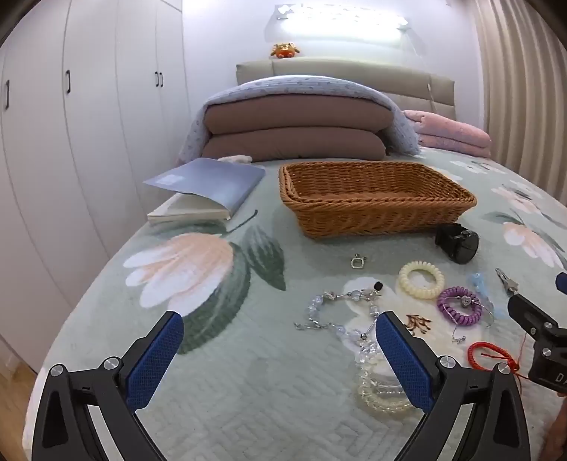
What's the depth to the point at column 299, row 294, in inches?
The distance from the camera to the point at column 299, row 294 is 8.4 in.
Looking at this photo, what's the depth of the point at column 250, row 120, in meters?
The camera is separated from the point at column 250, row 120 by 0.664 m.
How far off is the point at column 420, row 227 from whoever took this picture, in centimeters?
The point at column 420, row 227 is at a depth of 28.7 cm.
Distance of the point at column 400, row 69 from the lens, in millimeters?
The point at column 400, row 69 appears at a camera distance of 1362 mm.
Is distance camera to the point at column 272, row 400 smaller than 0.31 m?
yes
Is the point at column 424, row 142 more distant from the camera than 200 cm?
no
